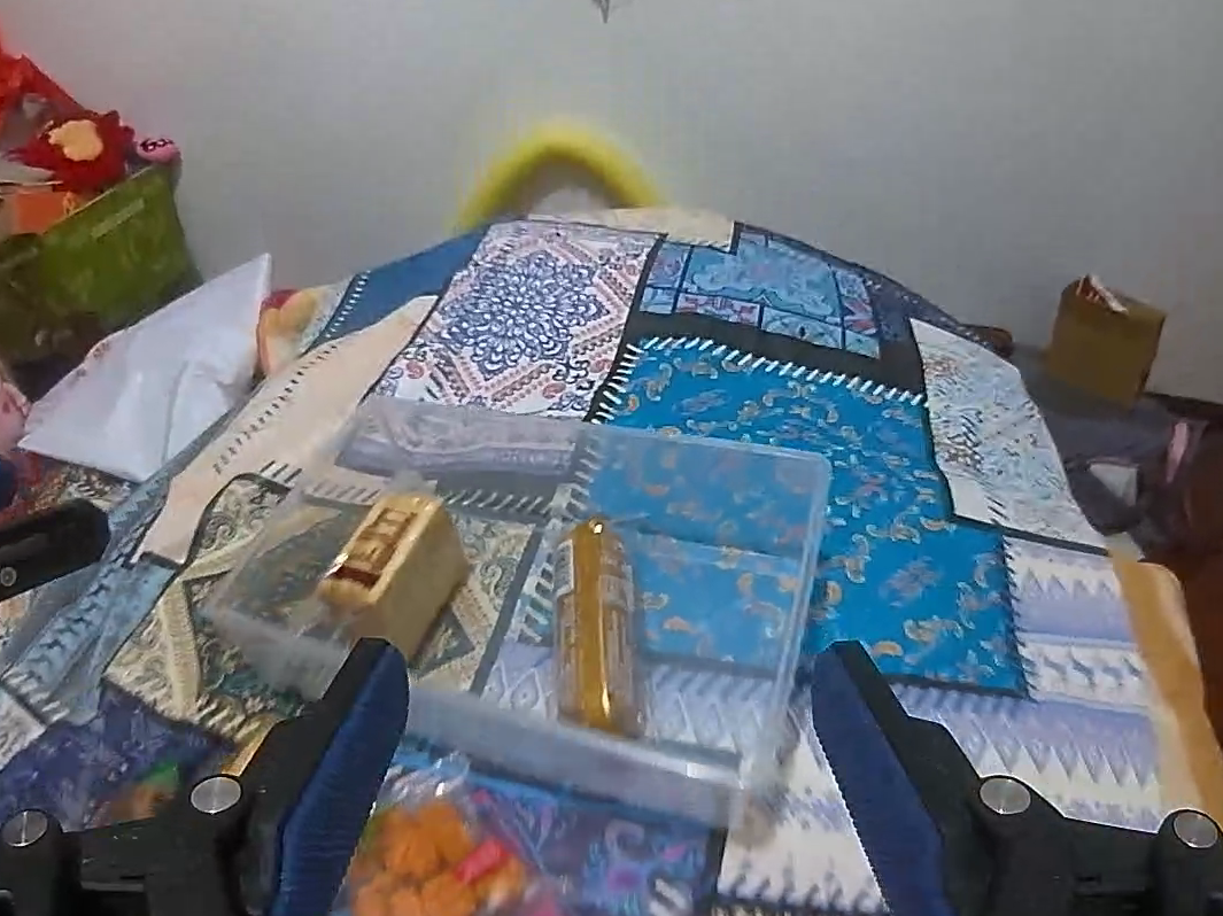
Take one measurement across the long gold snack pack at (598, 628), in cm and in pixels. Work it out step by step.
Actual size ~ 3.5 cm
Opposite edges: (556, 631), (634, 627)
Size in the image = sqrt((634 - 556)**2 + (631 - 627)**2) = 78 px
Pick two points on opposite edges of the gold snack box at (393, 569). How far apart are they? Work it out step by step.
Actual size ~ 5.9 cm
Opposite edges: (349, 540), (447, 605)
Size in the image = sqrt((447 - 349)**2 + (605 - 540)**2) = 118 px
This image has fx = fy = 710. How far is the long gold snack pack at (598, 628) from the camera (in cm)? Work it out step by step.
Distance from the camera = focal length * actual size / size in the image = 710 * 3.5 / 78 = 31.9 cm
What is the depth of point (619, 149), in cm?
127.7
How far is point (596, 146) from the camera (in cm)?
127.7
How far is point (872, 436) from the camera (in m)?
0.452
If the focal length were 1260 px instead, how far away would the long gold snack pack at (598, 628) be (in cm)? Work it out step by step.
Distance from the camera = focal length * actual size / size in the image = 1260 * 3.5 / 78 = 56.5 cm
